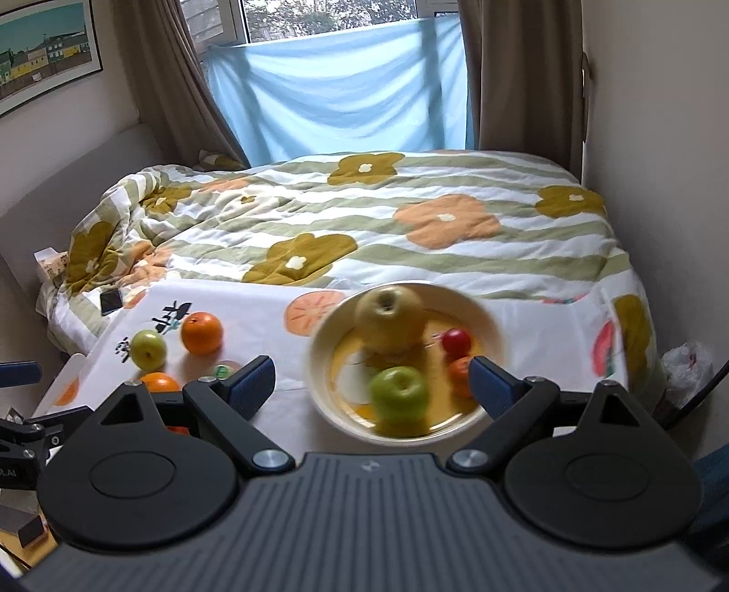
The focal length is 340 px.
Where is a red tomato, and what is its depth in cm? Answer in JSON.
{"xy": [457, 342], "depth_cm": 31.9}
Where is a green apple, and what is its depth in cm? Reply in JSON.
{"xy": [399, 394], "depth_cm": 25.8}
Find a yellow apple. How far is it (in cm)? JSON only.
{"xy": [390, 319], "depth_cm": 31.5}
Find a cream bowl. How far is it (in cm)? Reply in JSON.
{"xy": [319, 364], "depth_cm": 33.2}
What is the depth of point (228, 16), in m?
1.208
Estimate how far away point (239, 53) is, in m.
1.338
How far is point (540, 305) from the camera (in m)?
0.374
